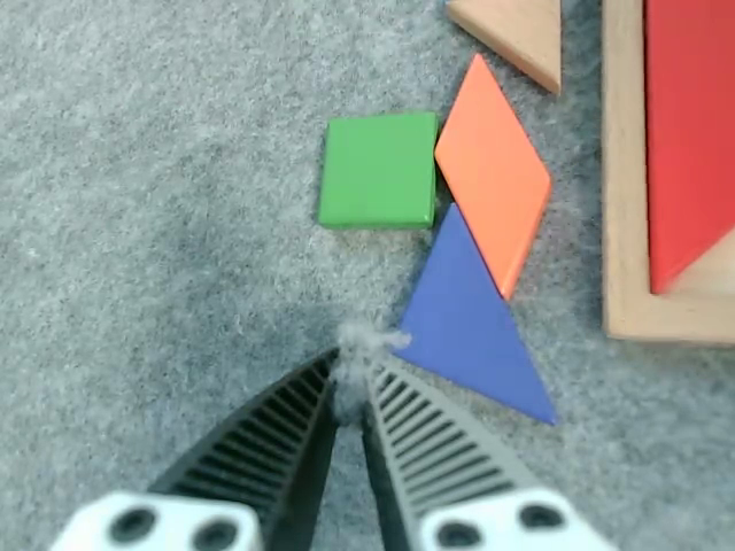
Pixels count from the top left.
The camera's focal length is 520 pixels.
Would sliding the wooden triangle at (521, 29) rightward in the image start closing the horizontal gap to the green square at (379, 175)? Answer: no
One person says the red triangle at (690, 35) is left of the green square at (379, 175) in the camera view; another says right. Which word did the mistaken person use: right or left? Answer: left
After a horizontal flip of this frame, like a selfie preview, where would the red triangle at (690, 35) appear: left or right? Answer: left
After a top-bottom mirror of this image, would the wooden triangle at (521, 29) sit in the left or right half? Answer: right
